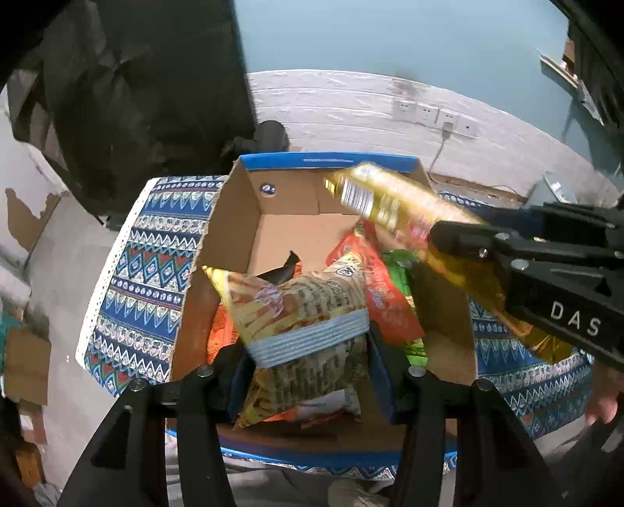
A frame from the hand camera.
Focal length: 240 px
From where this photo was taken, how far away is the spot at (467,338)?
Around 151 millimeters.
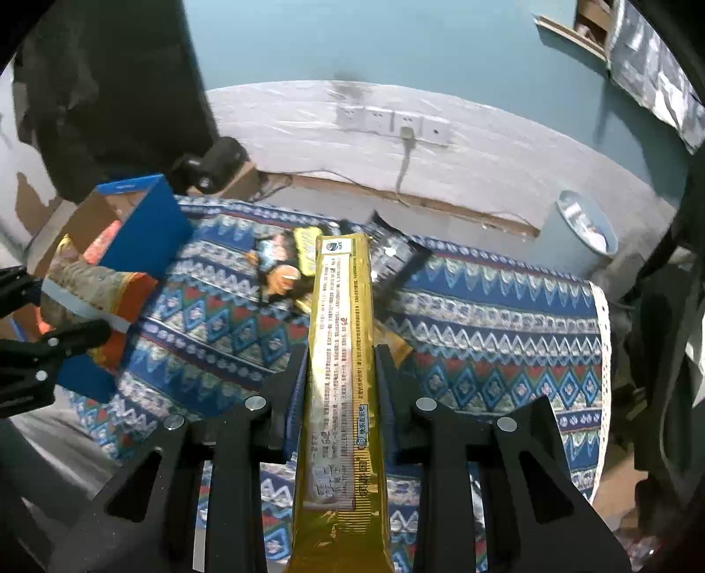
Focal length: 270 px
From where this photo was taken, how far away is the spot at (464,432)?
Around 64 millimeters.
